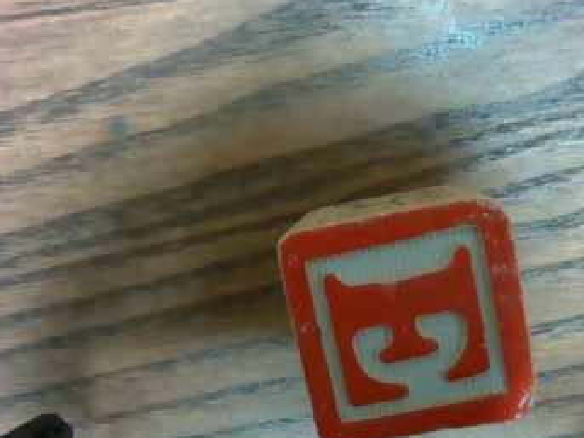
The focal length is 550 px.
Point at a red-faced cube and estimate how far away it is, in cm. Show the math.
Position in the image: (399, 270)
Endpoints: (295, 333), (520, 295)
Span in pixels = √((520 − 295)² + (333 − 295)²) = 228 px
Physical span ≈ 3.0 cm
Distance from the camera = focal length × physical span / span in pixels = 550 × 3.0 / 228 = 7.2 cm
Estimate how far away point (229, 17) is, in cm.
9.6
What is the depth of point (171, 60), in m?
0.10
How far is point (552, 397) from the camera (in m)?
0.10
